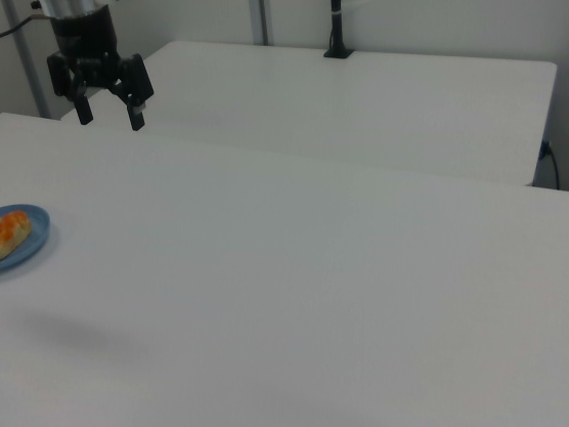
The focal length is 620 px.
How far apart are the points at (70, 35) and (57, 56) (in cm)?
8.7
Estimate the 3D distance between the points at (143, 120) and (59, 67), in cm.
13.7
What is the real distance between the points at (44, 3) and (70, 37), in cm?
4.9
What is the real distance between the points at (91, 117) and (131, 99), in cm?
10.8
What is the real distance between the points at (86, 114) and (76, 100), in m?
0.03
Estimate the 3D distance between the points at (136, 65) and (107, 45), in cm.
4.3
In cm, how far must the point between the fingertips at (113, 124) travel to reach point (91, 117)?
4.4
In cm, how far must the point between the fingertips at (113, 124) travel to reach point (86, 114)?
4.5
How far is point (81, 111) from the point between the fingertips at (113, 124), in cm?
4.9
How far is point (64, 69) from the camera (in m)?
0.85
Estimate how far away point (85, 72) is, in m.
0.83
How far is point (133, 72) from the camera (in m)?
0.80
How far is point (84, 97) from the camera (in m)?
0.89
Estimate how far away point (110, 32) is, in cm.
79.7
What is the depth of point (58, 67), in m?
0.85
